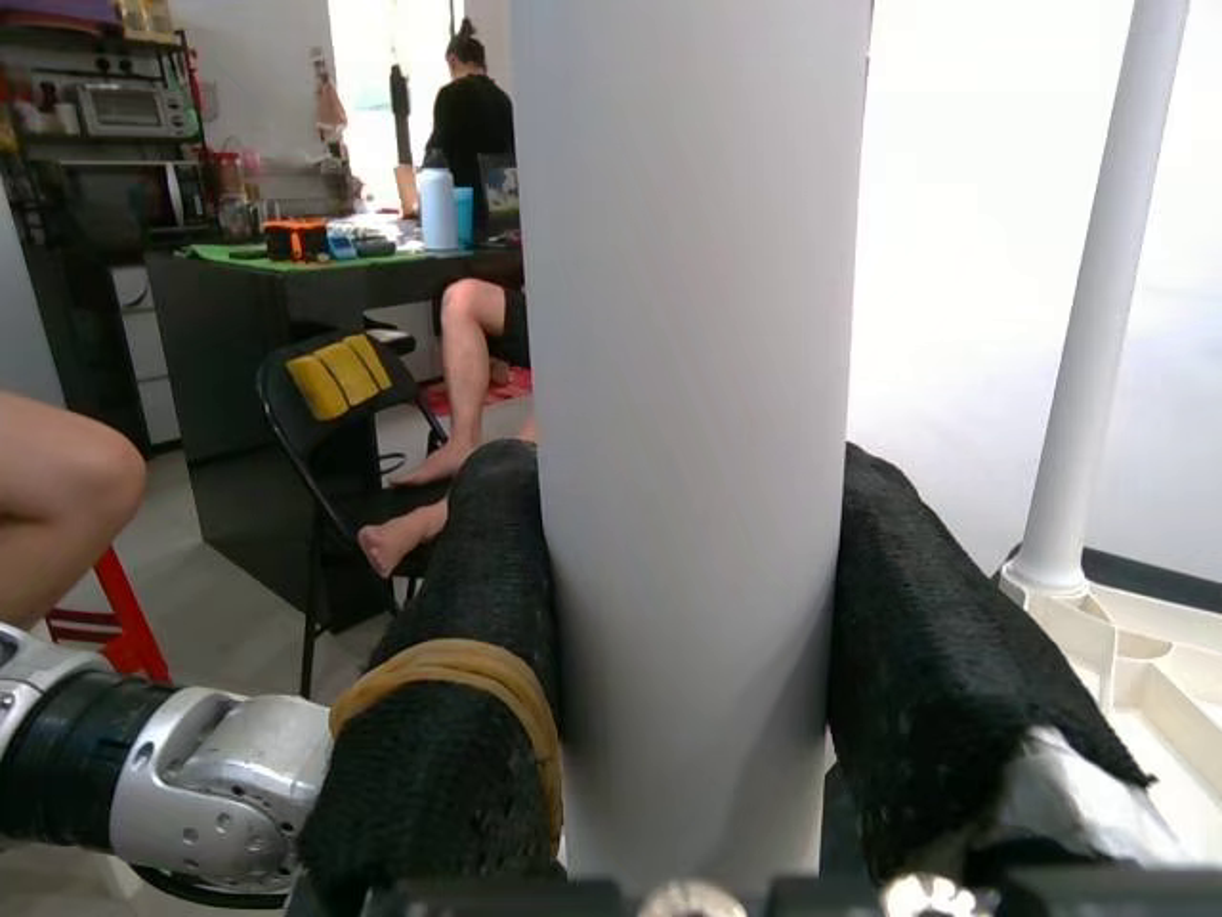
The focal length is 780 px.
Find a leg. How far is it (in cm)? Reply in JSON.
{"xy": [686, 419], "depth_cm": 6.2}
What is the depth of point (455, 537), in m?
0.076
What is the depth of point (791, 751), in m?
0.077
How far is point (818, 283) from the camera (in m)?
0.064
